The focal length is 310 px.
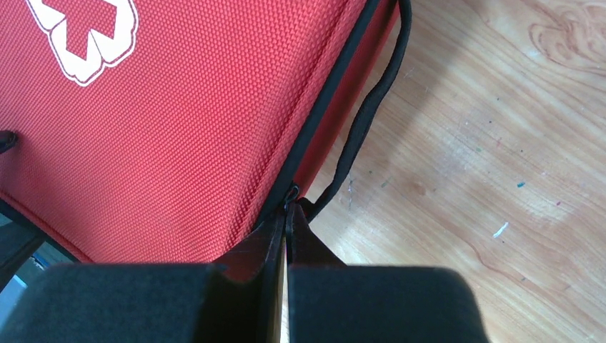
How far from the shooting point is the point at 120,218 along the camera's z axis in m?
0.147

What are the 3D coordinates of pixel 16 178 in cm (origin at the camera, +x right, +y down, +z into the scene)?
(-15.7, 0.5, 16.9)

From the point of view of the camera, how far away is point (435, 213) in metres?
0.187

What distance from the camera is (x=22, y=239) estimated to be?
0.569 feet

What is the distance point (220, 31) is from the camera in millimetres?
109

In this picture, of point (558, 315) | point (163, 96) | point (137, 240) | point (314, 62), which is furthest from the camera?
point (558, 315)

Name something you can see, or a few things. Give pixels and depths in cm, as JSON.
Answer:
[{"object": "zip slider", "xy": [291, 194], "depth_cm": 12.6}]

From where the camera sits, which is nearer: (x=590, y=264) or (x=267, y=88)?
(x=267, y=88)

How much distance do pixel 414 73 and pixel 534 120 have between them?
0.215ft

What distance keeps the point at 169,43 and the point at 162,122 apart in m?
0.031

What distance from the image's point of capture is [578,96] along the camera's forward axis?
0.149 meters

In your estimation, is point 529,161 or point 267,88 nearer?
point 267,88

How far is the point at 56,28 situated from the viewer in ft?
0.449

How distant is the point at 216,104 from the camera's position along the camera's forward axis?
0.116 m

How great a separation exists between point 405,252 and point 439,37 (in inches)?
5.13

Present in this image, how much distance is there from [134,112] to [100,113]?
21 mm

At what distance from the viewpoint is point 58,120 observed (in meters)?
0.148

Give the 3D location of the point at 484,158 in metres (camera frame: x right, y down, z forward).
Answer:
(0.103, -0.006, 0.170)
